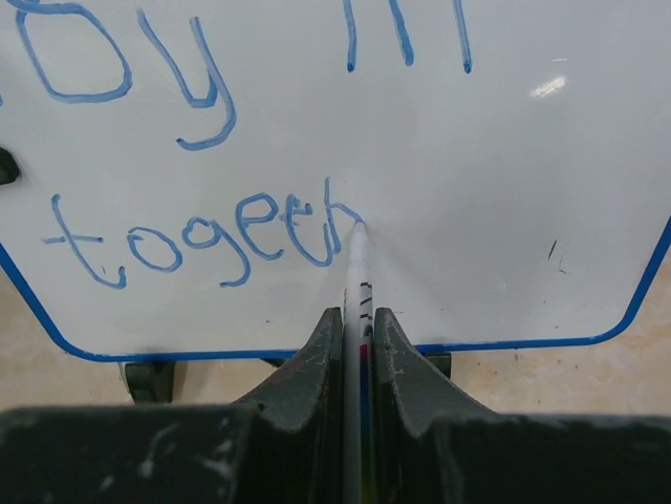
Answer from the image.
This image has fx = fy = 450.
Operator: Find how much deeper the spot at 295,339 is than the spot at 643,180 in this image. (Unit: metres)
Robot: About 0.060 m
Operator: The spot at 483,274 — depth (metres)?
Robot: About 0.206 m
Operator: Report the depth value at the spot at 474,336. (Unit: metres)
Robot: About 0.228 m
